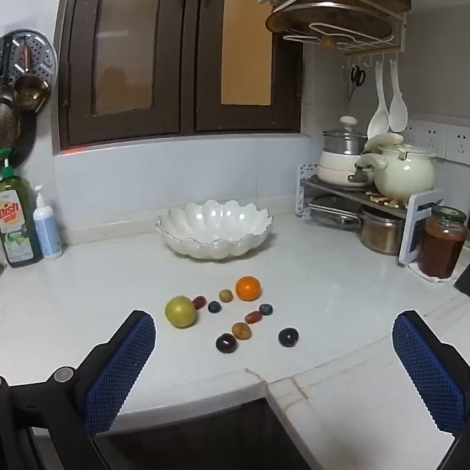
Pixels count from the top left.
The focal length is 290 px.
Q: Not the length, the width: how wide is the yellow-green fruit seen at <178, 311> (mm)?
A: Maybe 50 mm.
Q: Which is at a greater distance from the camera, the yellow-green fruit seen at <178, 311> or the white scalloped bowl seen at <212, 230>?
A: The white scalloped bowl is farther.
